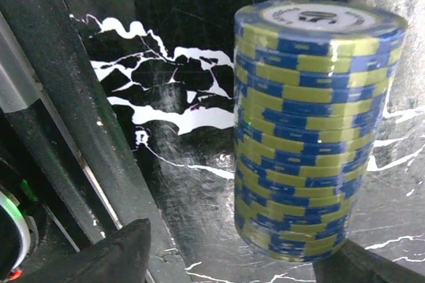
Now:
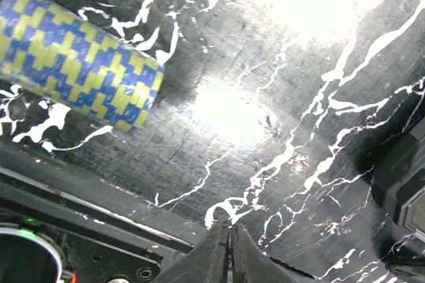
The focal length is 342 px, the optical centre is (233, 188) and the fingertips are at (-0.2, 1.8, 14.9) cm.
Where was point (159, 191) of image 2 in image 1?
[206, 262]
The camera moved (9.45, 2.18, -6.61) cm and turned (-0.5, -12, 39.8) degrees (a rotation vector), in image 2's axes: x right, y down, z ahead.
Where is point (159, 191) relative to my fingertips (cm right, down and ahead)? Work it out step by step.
Match in image 1: (206, 262)
Lens distortion: small
Without the rotation = (206, 262) rotated by (0.5, 12, -39.8) degrees = (326, 236)
Parallax in x = 326 - 159 = 167 px
Pixels from centre = 326 - 233 = 93 px
Depth = (focal length * move right - pixels from centre * move ahead) / parallax = (342 * 9.45 - 93 * (-6.61)) / 167 = (3231.9 - (-614.73)) / 167 = 3846.63 / 167 = 23.0 cm
Right of the camera = (x - centre x) * depth / focal length = (159 - 233) * 23.0 / 342 = -5.0 cm
Down from the camera = (y - centre y) * depth / focal length = (191 - 188) * 23.0 / 342 = 0.2 cm
From the fingertips = (right, down, depth) - fingertips = (-5.0, 0.2, 23.0) - (-0.2, 1.8, 14.9) = (-4.8, -1.6, 8.1) cm
If I closed now, would that point be between the fingertips? no
